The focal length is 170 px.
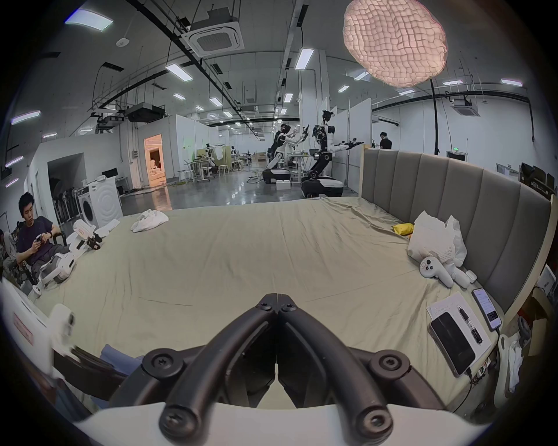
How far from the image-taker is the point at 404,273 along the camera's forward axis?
37.5 centimetres

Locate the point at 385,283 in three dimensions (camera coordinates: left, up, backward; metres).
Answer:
(-0.278, -0.159, -0.357)

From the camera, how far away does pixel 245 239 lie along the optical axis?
600 millimetres

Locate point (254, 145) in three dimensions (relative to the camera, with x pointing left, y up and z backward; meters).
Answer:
(0.993, 3.158, -6.183)

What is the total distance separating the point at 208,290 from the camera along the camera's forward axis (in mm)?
365

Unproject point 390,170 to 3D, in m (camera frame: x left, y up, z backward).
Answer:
(-0.590, 0.281, -0.721)

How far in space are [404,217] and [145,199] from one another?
18.328ft

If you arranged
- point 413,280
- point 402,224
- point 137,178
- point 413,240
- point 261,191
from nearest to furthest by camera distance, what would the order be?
1. point 413,280
2. point 413,240
3. point 402,224
4. point 261,191
5. point 137,178

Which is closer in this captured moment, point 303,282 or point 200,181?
point 303,282

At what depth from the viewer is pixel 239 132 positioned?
6.142m

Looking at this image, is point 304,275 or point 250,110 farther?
point 250,110

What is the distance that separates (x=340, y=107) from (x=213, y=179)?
5864mm

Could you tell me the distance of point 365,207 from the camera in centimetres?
85.8

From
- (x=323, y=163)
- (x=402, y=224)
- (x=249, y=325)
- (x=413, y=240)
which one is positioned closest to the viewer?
(x=249, y=325)

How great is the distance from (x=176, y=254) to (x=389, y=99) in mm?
8429

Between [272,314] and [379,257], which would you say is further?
[379,257]

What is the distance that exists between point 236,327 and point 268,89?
26.042 ft

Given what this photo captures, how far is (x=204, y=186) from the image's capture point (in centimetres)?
449.4

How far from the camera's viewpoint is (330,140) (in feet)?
7.298

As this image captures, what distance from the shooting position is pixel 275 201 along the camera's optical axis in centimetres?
283.5

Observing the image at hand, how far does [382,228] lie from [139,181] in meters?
8.041

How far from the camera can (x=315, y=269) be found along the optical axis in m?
0.440

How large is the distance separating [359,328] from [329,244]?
1.064 ft
